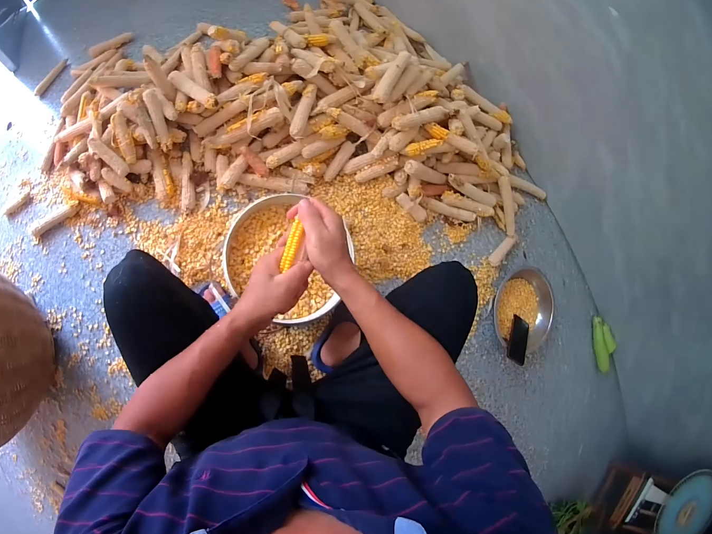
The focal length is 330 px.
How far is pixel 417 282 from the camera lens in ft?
1.634

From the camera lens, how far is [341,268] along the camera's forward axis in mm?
434

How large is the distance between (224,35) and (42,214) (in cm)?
79.8

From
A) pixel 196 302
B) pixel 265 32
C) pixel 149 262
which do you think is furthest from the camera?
pixel 265 32

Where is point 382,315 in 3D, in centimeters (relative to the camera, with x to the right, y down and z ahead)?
(3.5, 6.4, 42.5)

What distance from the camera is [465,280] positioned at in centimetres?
48.3

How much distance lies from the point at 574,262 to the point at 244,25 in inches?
63.07

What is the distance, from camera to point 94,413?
0.642 meters

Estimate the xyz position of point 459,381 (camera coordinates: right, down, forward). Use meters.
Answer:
(0.134, 0.143, 0.379)

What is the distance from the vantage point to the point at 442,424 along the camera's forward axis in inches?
13.00

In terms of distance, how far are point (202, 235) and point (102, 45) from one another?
86.7cm

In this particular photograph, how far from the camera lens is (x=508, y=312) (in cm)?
100.6

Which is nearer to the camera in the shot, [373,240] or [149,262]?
[149,262]

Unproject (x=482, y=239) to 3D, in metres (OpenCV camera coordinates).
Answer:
(0.423, -0.088, 1.021)

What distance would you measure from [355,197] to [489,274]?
1.678 feet

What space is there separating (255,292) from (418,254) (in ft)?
2.043

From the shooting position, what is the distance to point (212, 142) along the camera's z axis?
74.4 centimetres

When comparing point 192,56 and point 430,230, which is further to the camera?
point 430,230

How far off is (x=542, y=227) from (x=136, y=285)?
130.2 centimetres

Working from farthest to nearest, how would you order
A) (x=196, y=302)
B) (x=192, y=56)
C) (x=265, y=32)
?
(x=265, y=32), (x=192, y=56), (x=196, y=302)

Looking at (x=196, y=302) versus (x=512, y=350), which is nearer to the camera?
(x=196, y=302)

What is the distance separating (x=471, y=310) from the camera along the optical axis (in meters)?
0.476

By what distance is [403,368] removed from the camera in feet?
1.339
